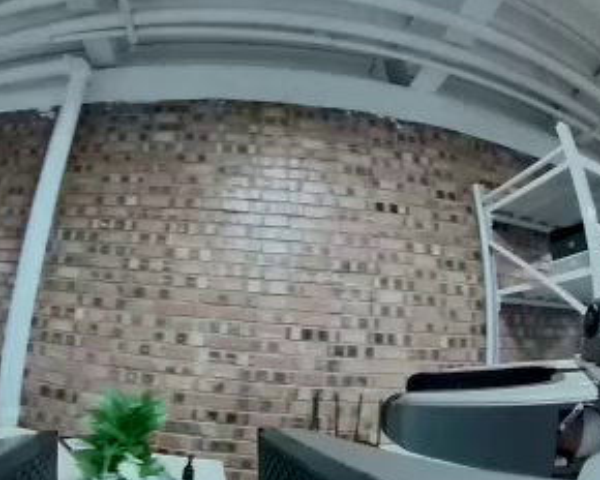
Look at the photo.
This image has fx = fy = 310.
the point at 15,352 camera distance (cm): 76.2
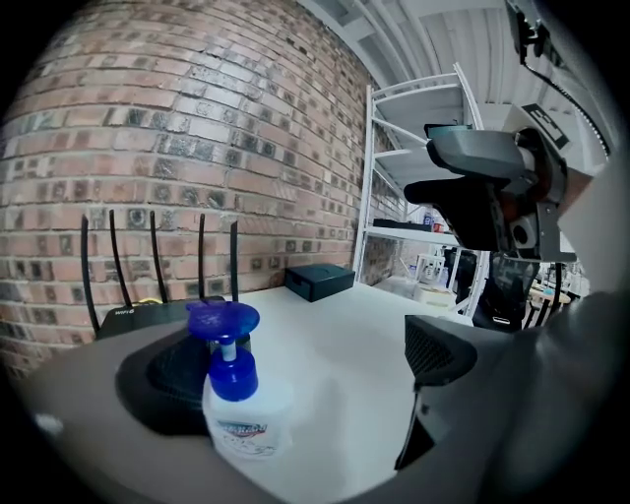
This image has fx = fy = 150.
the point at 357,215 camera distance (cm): 82.0
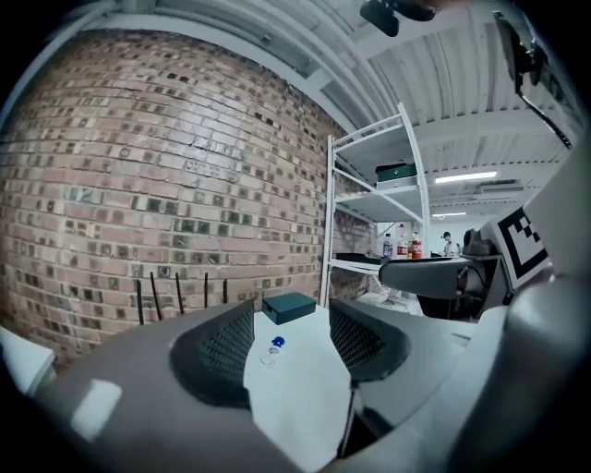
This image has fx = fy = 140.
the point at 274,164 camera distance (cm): 71.8
